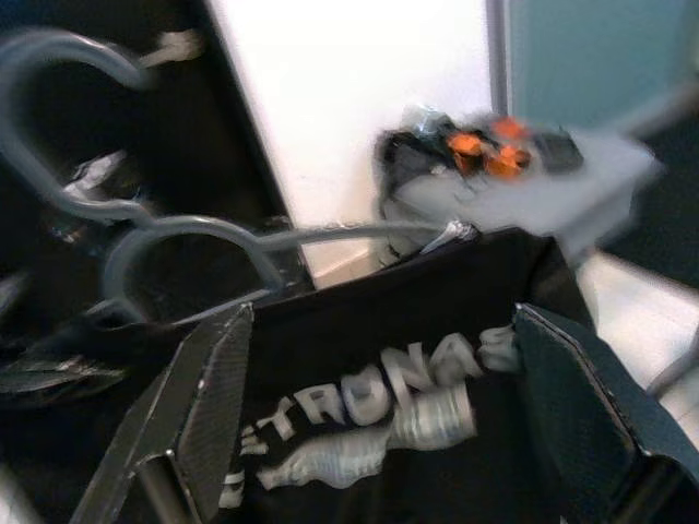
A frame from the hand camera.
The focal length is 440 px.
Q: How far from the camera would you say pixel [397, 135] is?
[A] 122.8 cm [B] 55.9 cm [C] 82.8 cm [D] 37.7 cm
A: [A]
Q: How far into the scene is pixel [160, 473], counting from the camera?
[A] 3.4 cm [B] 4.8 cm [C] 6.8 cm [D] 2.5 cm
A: [C]
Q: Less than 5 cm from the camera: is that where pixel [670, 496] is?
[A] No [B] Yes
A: [A]
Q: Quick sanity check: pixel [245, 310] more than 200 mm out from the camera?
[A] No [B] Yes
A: [A]
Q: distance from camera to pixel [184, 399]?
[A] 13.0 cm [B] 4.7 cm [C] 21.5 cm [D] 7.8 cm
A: [D]
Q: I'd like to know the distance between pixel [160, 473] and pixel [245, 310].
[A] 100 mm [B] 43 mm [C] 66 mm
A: [B]
